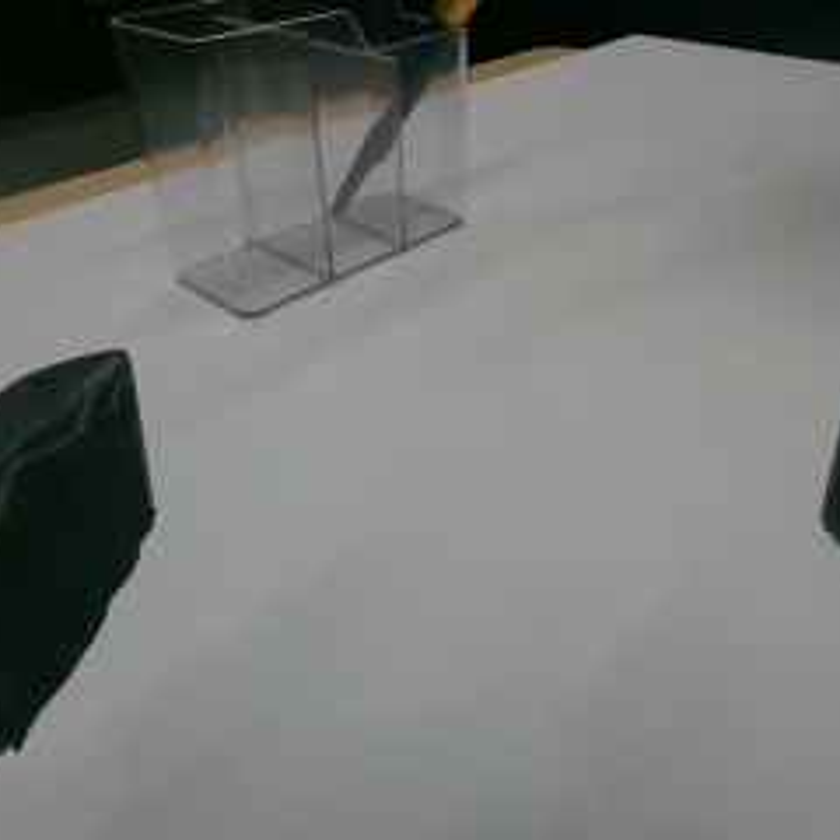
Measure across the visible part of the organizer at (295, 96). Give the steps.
Physical span ≈ 13.2 cm
Edges: (153, 171), (463, 116)
Apparent span = √((463 − 153)² + (171 − 116)²) = 315 px
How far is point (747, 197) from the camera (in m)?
0.391
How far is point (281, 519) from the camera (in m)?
0.210
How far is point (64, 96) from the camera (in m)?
1.696
